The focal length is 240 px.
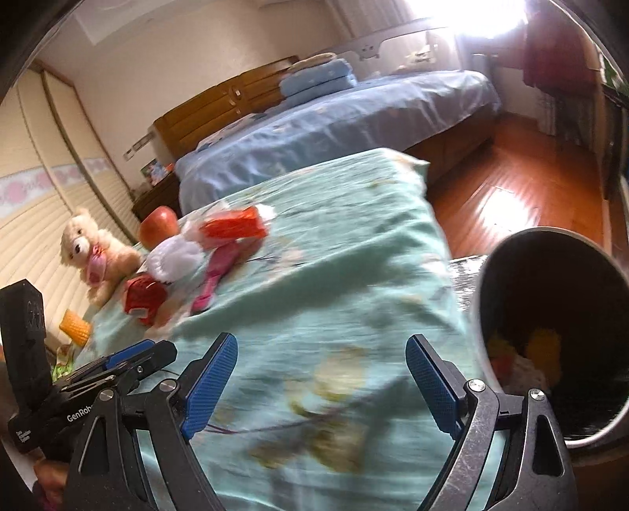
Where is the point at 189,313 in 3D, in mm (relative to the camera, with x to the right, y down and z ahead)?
(-142, 47, 235)

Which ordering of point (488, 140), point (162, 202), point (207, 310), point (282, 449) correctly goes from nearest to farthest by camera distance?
point (282, 449), point (207, 310), point (488, 140), point (162, 202)

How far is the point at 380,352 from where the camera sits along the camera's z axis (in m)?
0.135

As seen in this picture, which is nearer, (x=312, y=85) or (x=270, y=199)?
(x=270, y=199)

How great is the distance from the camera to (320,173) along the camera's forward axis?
0.349m

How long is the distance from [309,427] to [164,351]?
0.418 feet

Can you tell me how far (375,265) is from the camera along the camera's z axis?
182mm

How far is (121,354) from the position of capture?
16.6 centimetres

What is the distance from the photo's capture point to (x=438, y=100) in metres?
0.730

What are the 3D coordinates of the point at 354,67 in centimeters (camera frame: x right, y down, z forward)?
(32.7, -188.6, 165.0)

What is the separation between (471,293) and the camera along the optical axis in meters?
0.154

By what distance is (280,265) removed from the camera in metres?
0.232

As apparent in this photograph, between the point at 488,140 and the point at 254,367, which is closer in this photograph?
the point at 254,367

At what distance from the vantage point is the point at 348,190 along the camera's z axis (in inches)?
11.22

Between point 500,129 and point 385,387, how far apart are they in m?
2.210

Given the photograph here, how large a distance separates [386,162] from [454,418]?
0.318 metres

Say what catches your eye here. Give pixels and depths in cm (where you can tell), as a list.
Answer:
- metal trash bin (550, 354)
- orange wrapper (232, 226): 25.7 cm
- corn cob toy (75, 326)

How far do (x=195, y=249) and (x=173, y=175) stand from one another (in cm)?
201.8
